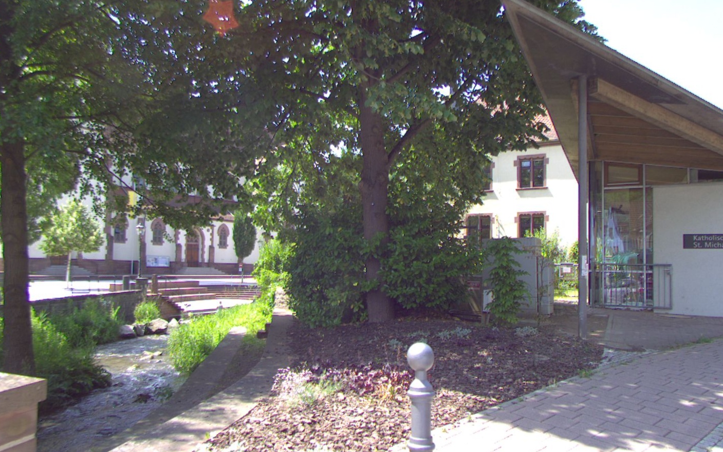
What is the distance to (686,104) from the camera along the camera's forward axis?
9.11 metres

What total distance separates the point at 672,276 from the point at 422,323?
22.8 ft

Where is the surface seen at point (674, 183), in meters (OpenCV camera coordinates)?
(7.26, -0.96, 12.19)

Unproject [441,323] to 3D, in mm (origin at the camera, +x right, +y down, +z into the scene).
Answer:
(1347, 1594, 8642)

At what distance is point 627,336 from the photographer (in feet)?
26.4

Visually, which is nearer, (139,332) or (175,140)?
(175,140)

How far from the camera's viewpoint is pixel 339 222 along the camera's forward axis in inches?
478

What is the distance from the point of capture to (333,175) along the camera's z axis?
1510 centimetres

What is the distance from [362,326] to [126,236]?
162 feet

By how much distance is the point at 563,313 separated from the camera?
36.8 ft

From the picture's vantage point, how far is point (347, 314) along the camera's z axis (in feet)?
40.2

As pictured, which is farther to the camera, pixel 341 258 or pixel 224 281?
pixel 224 281

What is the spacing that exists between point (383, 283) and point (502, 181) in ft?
76.0

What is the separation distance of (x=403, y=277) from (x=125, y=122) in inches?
310

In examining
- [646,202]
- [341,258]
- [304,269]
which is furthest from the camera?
[646,202]

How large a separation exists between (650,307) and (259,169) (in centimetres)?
1020

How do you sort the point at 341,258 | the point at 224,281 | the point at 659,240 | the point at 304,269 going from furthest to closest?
the point at 224,281, the point at 659,240, the point at 304,269, the point at 341,258

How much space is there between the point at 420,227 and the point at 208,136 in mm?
5373

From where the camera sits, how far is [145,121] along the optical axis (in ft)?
36.5

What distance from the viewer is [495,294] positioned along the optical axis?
8.45 m

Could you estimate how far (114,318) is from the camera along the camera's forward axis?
20.3 metres

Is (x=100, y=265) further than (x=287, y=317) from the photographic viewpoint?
Yes

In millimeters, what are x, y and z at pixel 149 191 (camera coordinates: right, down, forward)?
(-5926, -930, 14051)
